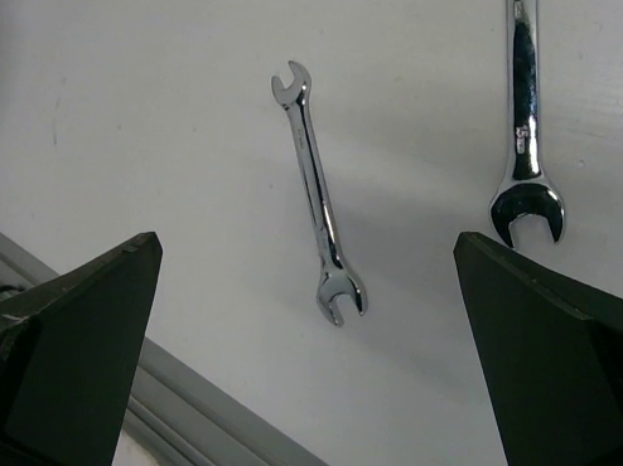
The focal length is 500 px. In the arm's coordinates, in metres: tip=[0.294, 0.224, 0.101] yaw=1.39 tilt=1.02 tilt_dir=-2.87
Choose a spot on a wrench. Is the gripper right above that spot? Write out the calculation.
Wrench: at (338, 280)
Spot straight below the gripper: (445, 220)
Offset right in the image ≈ -0.061 m
Offset up in the image ≈ -0.035 m
Image right, in the arm's axes = (cos(yaw), sin(yaw)) = (cos(1.39), sin(1.39)) = (0.180, 0.984)
Image up, in the arm's axes = (-sin(yaw), cos(yaw)) = (-0.984, 0.180)
Move = offset right × image right + offset up × image up = -0.061 × (0.180, 0.984) + (-0.035) × (-0.984, 0.180) = (0.023, -0.066) m
New position = tip + move = (0.294, 0.224) + (0.023, -0.066) = (0.317, 0.158) m
Distance to move = √(0.023² + (-0.066)²) = 0.070 m
Lined up (within 0.02 m)? 0.070 ≥ 0.02, so no
